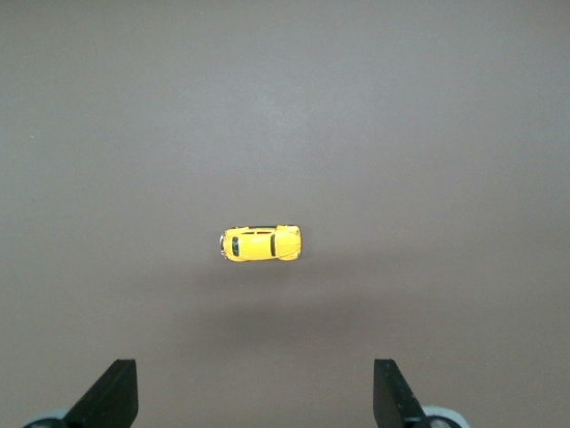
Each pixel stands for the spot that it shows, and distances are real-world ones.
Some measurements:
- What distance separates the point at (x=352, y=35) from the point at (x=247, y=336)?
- about 43.6 cm
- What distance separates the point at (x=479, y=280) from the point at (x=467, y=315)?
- about 5.3 cm
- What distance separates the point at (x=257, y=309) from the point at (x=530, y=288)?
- about 38.6 cm
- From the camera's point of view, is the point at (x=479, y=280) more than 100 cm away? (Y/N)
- N
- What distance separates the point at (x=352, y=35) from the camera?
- about 52.8 cm
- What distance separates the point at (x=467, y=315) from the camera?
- about 56.9 cm
